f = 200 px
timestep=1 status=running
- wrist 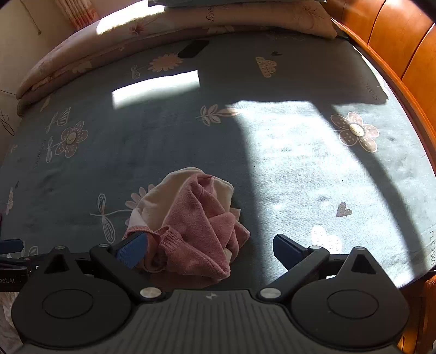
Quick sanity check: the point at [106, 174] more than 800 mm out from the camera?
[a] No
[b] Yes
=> [a]
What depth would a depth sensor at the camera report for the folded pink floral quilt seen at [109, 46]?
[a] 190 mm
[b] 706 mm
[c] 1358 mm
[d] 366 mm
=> [b]
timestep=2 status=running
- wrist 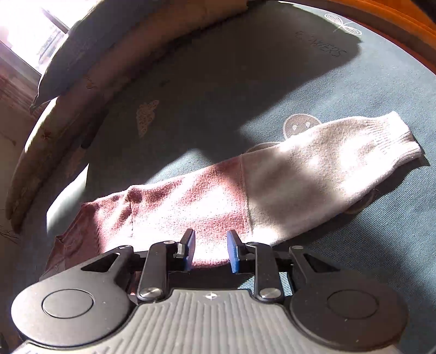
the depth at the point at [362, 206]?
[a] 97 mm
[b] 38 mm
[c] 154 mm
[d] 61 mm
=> [c]
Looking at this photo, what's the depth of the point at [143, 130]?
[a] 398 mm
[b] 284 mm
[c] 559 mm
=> [a]
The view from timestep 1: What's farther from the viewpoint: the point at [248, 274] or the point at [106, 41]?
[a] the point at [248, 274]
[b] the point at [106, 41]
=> [b]
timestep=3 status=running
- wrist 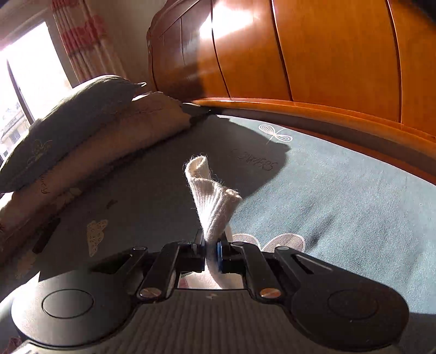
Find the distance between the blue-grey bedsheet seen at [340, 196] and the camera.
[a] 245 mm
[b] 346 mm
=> [a]
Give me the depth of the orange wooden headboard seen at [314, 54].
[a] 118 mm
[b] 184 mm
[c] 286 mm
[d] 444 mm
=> [c]
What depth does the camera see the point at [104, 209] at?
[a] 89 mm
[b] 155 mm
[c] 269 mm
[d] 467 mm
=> [d]
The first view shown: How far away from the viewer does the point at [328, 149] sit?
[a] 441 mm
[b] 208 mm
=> [a]
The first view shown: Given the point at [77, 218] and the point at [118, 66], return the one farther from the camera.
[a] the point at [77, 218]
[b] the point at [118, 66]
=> [b]
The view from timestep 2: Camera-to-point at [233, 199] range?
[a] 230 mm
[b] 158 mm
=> [a]
